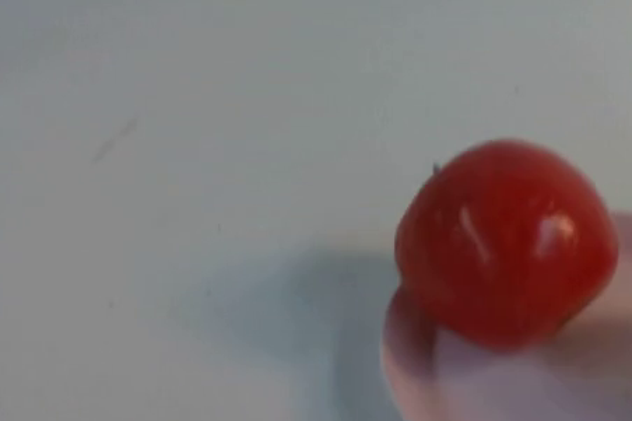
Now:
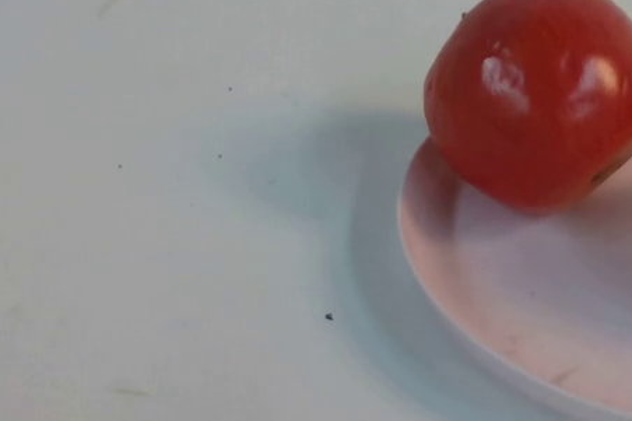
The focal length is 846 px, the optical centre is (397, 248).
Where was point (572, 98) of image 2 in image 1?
[534, 251]
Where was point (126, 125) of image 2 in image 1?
[116, 269]
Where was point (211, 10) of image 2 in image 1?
[200, 155]
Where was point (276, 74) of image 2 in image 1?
[261, 216]
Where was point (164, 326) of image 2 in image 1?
out of view
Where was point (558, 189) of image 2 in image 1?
[530, 330]
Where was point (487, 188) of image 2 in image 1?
[462, 329]
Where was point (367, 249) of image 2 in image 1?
[348, 390]
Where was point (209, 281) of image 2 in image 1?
out of view
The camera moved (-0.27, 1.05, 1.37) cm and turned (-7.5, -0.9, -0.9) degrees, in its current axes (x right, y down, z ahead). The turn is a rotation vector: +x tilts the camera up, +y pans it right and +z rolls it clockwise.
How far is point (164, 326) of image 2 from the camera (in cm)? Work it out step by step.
Same point in image 1: out of view, so can't triangulate
Estimated depth: about 28.8 cm
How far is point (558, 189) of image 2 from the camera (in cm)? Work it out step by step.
Same point in image 1: (530, 330)
Lens distortion: small
Corrected for the turn = (530, 330) rotated by (7.5, 0.9, 0.9) degrees = (543, 221)
Shift in y = 221 - 189 = 32 px
Pixels from centre = 221 - 248 = -27 px
Depth = (focal length * move down - pixels from centre * move ahead) / shift = (846 * 1.05 - (-27) * 1.37) / 32 = (888.3 - (-36.99)) / 32 = 925.29 / 32 = 28.9 cm
